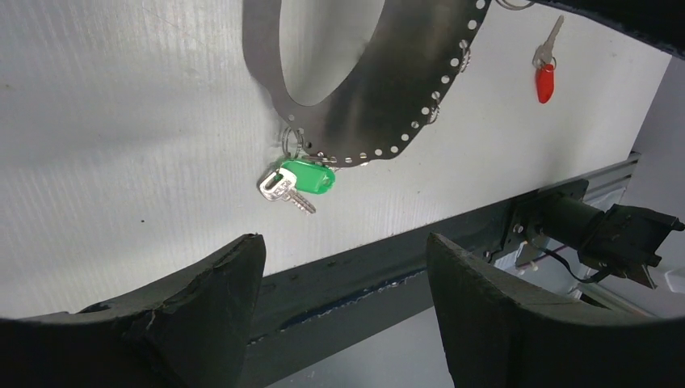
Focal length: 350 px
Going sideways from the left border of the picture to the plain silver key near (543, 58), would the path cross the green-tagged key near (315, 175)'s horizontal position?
yes

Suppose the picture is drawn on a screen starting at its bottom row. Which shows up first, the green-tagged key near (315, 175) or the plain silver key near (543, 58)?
the green-tagged key

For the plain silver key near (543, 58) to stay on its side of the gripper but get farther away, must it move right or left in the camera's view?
right

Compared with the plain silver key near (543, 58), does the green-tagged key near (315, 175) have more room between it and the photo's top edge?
yes

